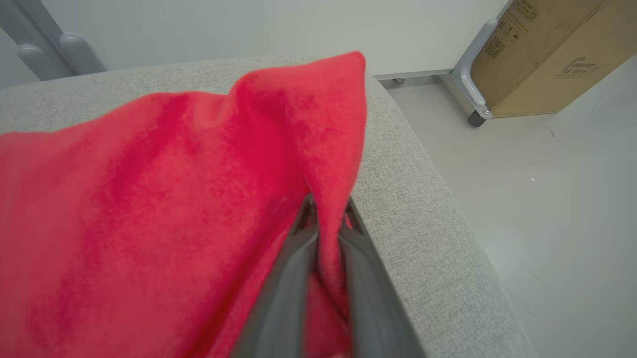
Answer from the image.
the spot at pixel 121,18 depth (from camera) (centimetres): 39.5
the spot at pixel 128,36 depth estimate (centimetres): 42.3
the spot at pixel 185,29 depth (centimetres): 44.1
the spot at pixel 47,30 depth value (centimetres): 36.1
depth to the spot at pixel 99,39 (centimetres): 40.9
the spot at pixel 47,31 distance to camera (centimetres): 36.3
